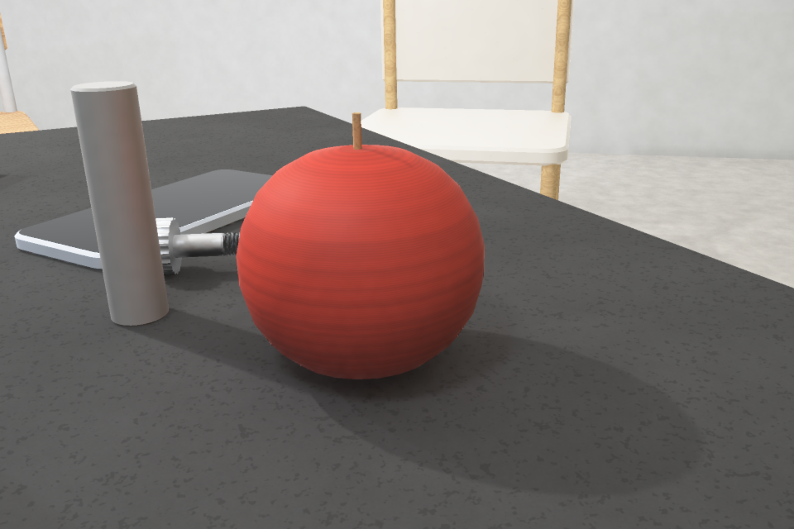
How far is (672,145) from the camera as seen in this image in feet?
10.469

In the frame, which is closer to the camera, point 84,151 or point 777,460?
point 777,460

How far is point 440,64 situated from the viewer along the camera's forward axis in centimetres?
161.8

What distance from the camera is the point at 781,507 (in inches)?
6.46

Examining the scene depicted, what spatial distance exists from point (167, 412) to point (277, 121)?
0.479 metres

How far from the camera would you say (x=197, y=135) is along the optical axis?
1.951ft

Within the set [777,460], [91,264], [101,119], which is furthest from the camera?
[91,264]

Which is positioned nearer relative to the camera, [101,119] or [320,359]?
[320,359]

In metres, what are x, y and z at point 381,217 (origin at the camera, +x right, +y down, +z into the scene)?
(-0.004, -0.012, 0.186)

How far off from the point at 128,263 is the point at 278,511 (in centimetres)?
12.0

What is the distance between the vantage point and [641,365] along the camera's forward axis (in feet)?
0.741

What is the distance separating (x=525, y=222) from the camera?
1.192ft

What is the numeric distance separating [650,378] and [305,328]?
106 millimetres

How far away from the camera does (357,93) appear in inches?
135.56

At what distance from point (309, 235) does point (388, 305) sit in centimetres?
2.7

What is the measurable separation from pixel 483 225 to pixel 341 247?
0.187 meters

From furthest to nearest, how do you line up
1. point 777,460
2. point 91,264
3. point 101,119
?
1. point 91,264
2. point 101,119
3. point 777,460

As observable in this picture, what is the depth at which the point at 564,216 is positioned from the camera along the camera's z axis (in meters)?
0.373

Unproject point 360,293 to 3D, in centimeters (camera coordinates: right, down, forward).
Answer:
(-0.9, 0.8, 18.4)

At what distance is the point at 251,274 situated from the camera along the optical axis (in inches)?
7.78

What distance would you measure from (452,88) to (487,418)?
10.673 ft

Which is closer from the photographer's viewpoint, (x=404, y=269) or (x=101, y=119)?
(x=404, y=269)

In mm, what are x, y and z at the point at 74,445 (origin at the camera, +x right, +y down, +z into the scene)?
(-86, 48, 191)
